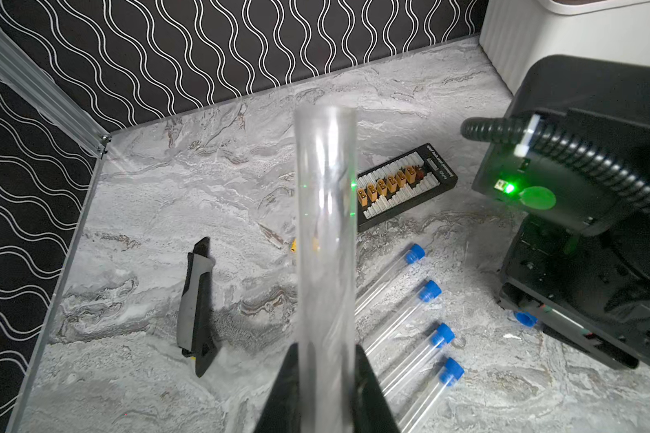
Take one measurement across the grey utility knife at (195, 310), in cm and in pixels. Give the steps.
Physical size ≈ 13.7 cm
Edges: (192, 251), (200, 376)
Apparent size = √((200 - 192)² + (376 - 251)²) = 125 px
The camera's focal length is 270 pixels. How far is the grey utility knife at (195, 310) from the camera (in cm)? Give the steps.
Depth = focal length · physical size / apparent size = 270 · 13.7 / 125 = 29.6 cm
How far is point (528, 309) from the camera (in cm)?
21.1
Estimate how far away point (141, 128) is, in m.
0.516
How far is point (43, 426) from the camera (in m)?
0.285
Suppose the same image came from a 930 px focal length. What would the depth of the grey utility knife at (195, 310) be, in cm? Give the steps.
Depth = focal length · physical size / apparent size = 930 · 13.7 / 125 = 101.9 cm
